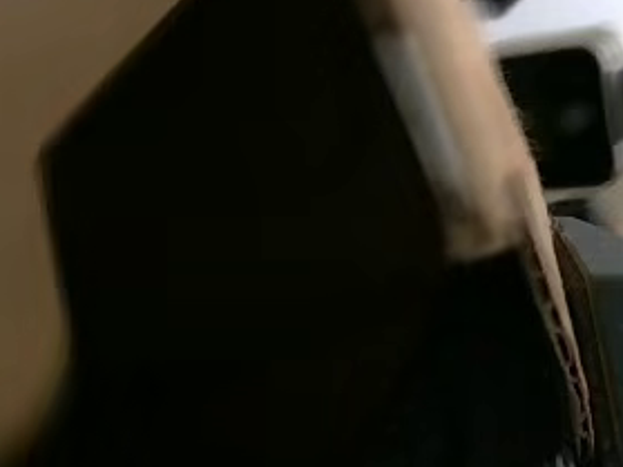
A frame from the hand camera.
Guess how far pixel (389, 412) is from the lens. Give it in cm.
It's 6.8 centimeters away.
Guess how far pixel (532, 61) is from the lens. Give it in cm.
It's 23.3 centimeters away.
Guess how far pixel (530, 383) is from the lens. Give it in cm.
It's 6.7 centimeters away.
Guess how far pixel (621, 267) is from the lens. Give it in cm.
It's 7.2 centimeters away.
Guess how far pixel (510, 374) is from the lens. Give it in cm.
It's 6.8 centimeters away.
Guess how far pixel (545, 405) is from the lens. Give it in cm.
It's 6.5 centimeters away.
